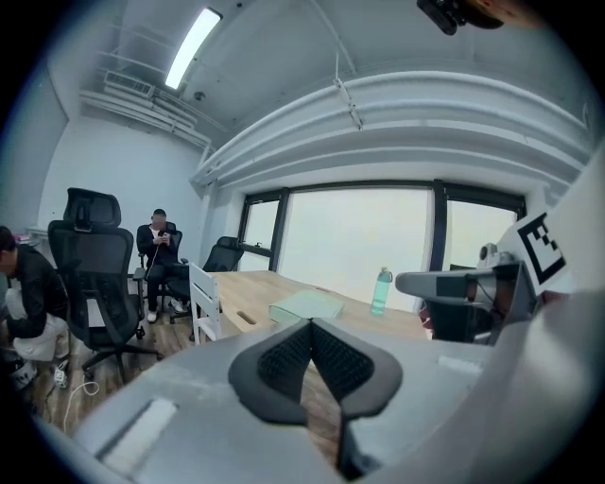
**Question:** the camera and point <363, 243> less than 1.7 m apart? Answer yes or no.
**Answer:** yes

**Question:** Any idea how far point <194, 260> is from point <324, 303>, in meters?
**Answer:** 2.89 m

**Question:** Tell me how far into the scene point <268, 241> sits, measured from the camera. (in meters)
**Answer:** 1.98 m

